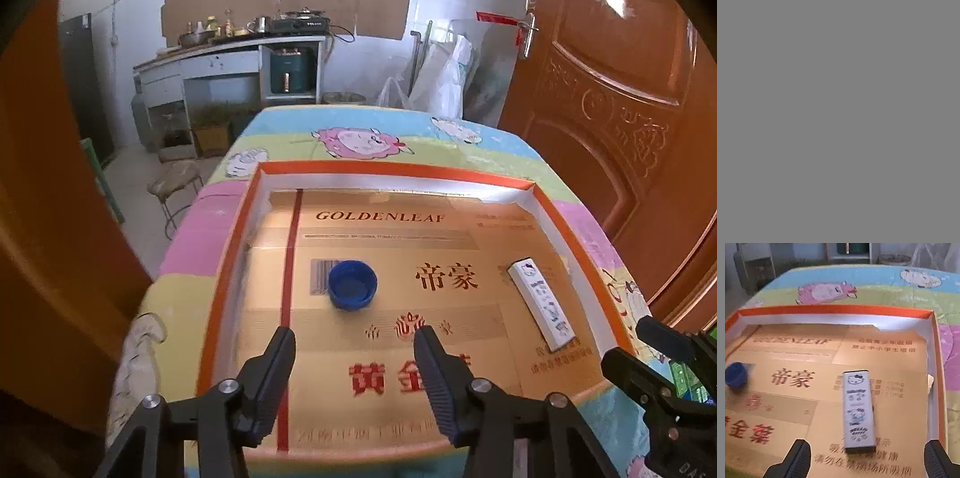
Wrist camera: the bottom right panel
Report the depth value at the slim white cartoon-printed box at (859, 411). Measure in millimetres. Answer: ~187 millimetres
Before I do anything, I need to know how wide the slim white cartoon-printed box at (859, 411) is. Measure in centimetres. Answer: ~2.6 centimetres
